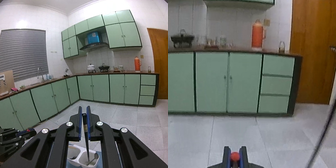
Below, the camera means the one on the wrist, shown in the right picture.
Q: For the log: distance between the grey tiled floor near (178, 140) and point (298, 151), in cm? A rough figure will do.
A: about 111 cm
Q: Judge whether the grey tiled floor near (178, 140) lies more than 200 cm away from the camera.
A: no
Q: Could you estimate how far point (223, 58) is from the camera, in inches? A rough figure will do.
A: about 71 in
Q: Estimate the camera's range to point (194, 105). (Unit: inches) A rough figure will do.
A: about 75 in
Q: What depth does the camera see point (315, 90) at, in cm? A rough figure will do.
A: about 267 cm
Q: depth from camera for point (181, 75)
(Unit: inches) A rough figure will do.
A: about 70 in
